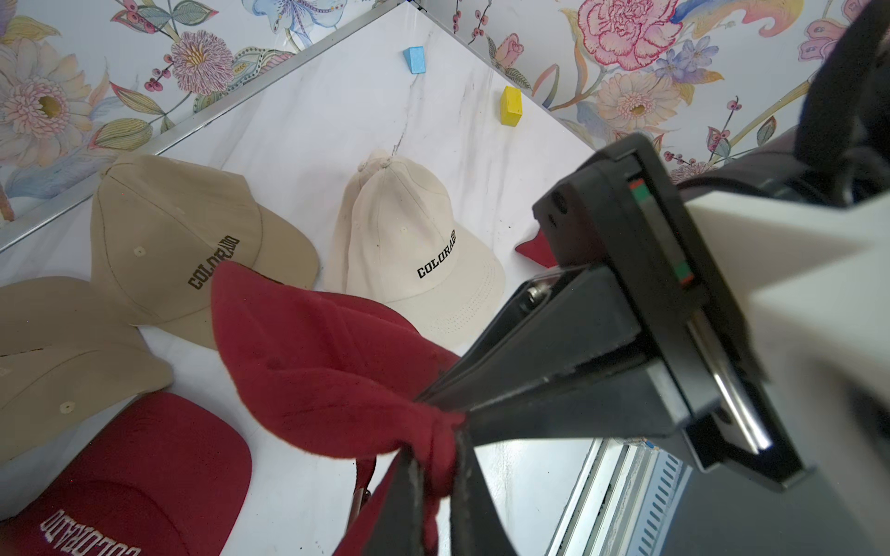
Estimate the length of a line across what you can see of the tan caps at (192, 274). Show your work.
Actual size ≈ 19.5 cm
Endpoints: (173, 334), (226, 172)
Apparent size = √((226 - 173)² + (334 - 172)²) = 170 px
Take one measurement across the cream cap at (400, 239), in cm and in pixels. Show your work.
Actual size ≈ 23.8 cm
Endpoints: (339, 209), (502, 290)
Apparent size = √((502 - 339)² + (290 - 209)²) = 182 px
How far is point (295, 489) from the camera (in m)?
0.34
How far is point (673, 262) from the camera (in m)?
0.09
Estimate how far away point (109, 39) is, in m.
0.36
